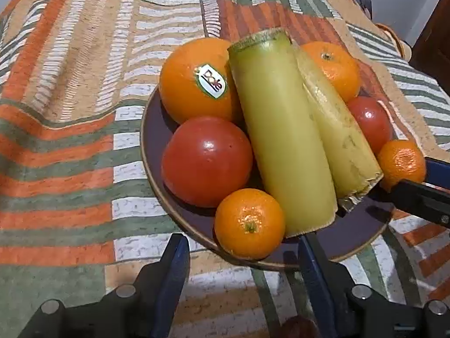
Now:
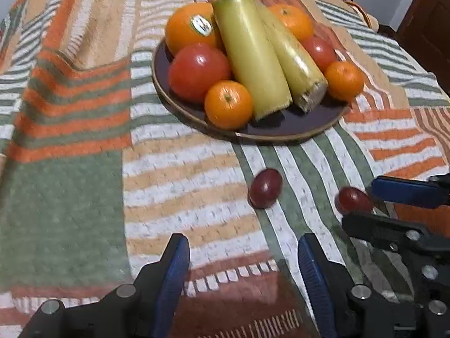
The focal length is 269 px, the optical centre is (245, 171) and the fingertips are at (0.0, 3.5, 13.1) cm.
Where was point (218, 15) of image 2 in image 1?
[237, 68]
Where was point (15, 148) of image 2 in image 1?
out of view
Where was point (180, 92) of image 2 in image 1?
[179, 192]
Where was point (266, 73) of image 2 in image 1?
[308, 176]
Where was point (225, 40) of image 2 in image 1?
[246, 109]
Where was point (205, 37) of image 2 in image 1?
[217, 100]
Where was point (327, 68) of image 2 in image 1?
[381, 150]
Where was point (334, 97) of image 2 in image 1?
[387, 191]
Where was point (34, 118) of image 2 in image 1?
out of view
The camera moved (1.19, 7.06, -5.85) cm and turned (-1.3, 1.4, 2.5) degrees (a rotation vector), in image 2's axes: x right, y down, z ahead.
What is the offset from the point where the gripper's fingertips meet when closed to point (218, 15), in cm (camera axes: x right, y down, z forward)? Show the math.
Same point in image 1: (237, 68)
Lens distortion: too large to triangulate
Depth ~ 19.0 cm
Right of the camera ~ -2.2 cm
Down from the camera ~ -12.6 cm
Offset = (right, down, depth) - fingertips = (-2.2, -12.6, 19.0) - (0.0, 3.5, 13.1) = (-2.2, -16.1, 5.9) cm
Between the fingers? no
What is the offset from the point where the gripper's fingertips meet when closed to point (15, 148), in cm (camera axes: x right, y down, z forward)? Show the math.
Same point in image 1: out of view, so can't triangulate
Depth ~ 15.1 cm
Right of the camera ~ -18.0 cm
Down from the camera ~ -1.8 cm
Offset = (right, down, depth) - fingertips = (-18.0, -1.8, 15.1) - (0.0, 3.5, 13.1) = (-18.0, -5.3, 2.0) cm
Between the fingers? no
